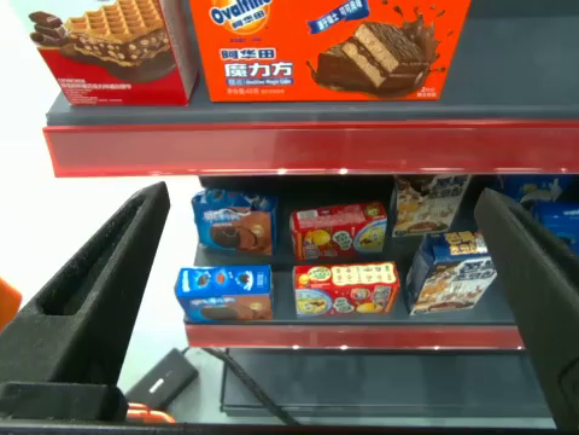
| more distant: the spot at pixel [343, 361] or the spot at pixel [10, 243] | The spot at pixel [10, 243] |
| the spot at pixel [282, 417] observed depth | 0.9 m |
| the spot at pixel [31, 216] depth estimate | 1.3 m |
| nearest pick (the spot at pixel [18, 150], the spot at pixel [477, 383]) | The spot at pixel [477, 383] |
| estimated 3D distance, the spot at pixel [343, 361] to the spot at pixel [31, 216] | 1.1 m |
